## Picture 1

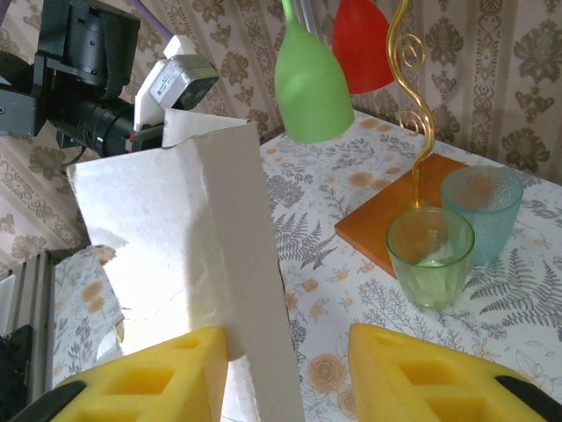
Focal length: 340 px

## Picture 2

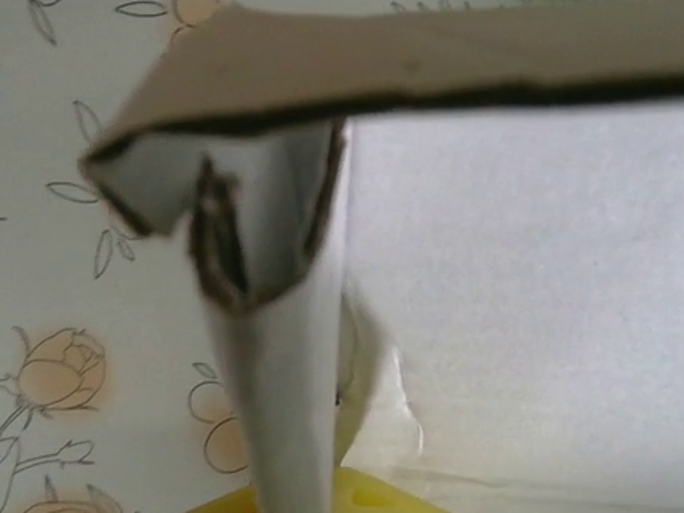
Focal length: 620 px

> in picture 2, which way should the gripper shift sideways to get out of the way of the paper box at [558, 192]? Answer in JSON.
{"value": "left"}
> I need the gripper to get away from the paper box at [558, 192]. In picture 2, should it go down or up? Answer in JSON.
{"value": "down"}
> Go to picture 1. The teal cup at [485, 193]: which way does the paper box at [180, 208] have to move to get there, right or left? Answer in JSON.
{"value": "right"}
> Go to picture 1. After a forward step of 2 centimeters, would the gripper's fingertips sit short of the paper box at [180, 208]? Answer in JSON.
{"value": false}
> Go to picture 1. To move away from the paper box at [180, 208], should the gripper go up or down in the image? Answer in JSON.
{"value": "down"}
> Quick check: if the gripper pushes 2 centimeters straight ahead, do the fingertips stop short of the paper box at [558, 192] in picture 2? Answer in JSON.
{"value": true}
